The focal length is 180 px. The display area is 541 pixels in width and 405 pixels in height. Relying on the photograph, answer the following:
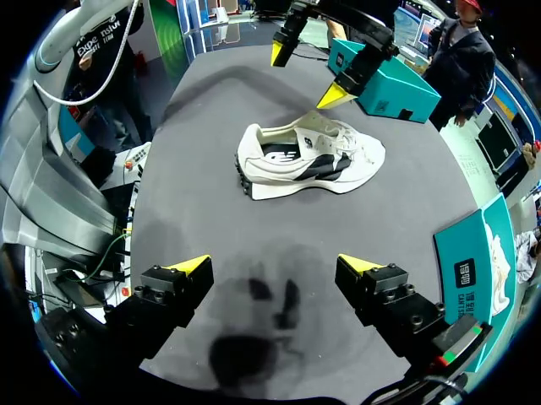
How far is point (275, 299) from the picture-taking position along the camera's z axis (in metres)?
0.234

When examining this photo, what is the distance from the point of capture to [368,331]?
0.656 ft

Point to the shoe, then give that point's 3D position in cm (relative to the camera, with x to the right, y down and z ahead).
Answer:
(308, 156), at (4.8, -5.4, 24.9)

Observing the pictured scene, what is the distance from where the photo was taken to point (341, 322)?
21.3cm

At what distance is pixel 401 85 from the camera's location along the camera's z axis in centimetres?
32.8

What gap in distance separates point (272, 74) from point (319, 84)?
170mm

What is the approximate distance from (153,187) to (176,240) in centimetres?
13.7

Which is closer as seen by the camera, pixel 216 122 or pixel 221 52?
pixel 216 122

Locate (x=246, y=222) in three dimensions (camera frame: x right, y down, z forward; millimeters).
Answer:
(-46, 46, 291)

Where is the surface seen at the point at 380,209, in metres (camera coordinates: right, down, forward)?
(0.206, 0.030, 0.303)

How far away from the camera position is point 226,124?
1.311 feet

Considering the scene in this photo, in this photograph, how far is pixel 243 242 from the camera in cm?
27.5

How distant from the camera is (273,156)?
301 mm

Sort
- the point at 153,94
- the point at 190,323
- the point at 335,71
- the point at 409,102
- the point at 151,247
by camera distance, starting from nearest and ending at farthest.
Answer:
1. the point at 190,323
2. the point at 151,247
3. the point at 409,102
4. the point at 335,71
5. the point at 153,94

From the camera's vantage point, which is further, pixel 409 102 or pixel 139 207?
pixel 409 102

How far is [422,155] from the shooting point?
37.7cm

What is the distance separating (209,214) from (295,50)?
2.963 feet

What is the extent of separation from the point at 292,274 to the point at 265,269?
41mm
